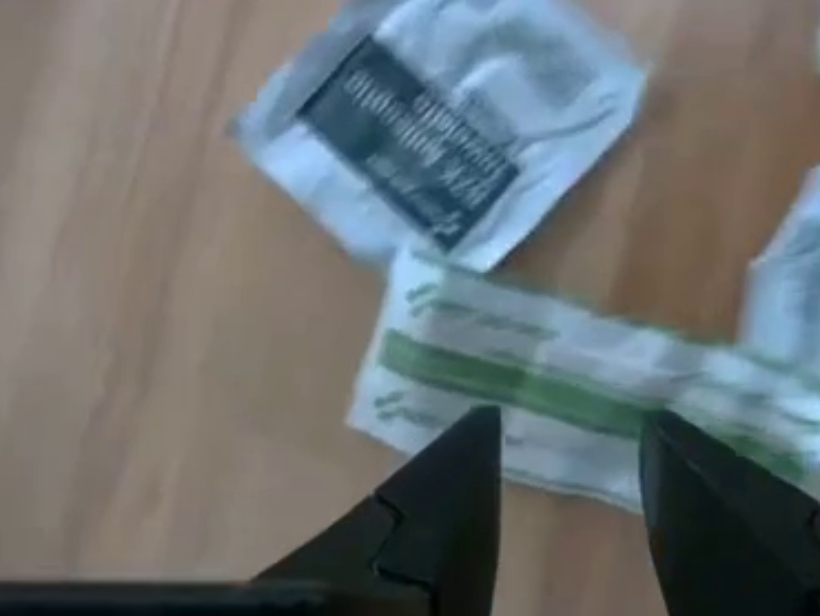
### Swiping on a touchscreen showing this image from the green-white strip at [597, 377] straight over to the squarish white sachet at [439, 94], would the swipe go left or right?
left

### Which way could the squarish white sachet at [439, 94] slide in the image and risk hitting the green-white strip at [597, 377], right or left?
right

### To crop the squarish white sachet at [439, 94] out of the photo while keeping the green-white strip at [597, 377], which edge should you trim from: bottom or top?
top

